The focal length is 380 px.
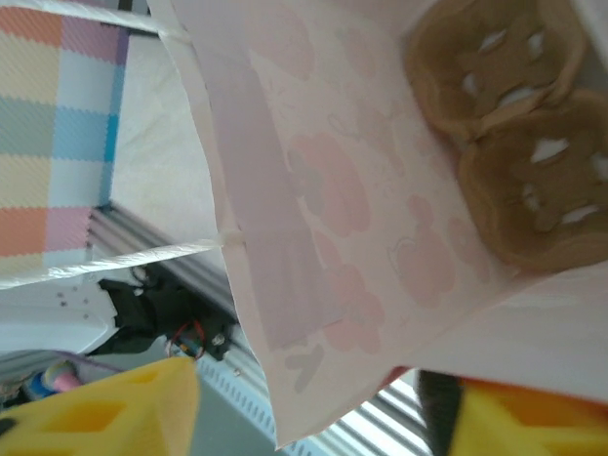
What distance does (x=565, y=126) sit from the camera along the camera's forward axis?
0.891ft

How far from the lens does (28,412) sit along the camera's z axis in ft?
0.21

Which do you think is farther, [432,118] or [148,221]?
[148,221]

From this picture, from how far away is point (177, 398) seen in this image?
0.08 m

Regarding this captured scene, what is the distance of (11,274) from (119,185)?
0.792 ft

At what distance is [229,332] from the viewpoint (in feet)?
1.68

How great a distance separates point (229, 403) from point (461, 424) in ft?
1.68

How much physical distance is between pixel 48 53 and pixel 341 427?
0.67 metres

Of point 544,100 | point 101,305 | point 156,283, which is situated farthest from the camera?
point 156,283

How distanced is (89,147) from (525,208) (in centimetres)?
68.6

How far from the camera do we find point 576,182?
0.27m

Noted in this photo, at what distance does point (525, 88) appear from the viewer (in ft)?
0.96

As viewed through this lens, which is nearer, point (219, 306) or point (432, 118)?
point (432, 118)

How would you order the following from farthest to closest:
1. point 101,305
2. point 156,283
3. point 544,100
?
point 156,283 → point 101,305 → point 544,100

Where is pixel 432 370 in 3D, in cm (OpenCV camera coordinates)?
(2.8, 3.1, 8.2)

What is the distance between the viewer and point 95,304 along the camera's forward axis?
0.41 meters

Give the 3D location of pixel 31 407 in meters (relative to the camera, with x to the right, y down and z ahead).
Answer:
(-0.048, 0.031, 0.066)

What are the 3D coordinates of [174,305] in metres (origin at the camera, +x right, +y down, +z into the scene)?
(-0.174, 0.104, 0.512)

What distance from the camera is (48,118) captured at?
61.2cm

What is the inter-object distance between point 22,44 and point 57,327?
446 mm

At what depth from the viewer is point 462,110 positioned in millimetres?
311

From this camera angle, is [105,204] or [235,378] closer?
[235,378]

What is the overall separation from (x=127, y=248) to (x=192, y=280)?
0.18m
